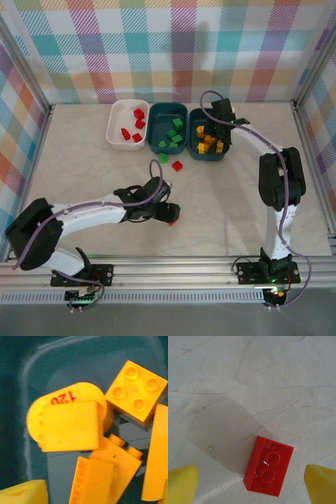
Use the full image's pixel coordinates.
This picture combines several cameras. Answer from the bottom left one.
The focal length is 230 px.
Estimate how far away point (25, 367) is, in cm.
21.7
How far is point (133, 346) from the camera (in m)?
0.199
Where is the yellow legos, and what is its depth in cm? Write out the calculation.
Location: (136, 389)
Opposite edges: (113, 380), (156, 403)
Size in the image = √((156 − 113)² + (403 − 380)²) = 49 px
Actual size ≈ 3.2 cm
Depth = focal length × actual size ÷ size in the image = 230 × 3.2 ÷ 49 = 15.0 cm
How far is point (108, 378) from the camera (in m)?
0.199
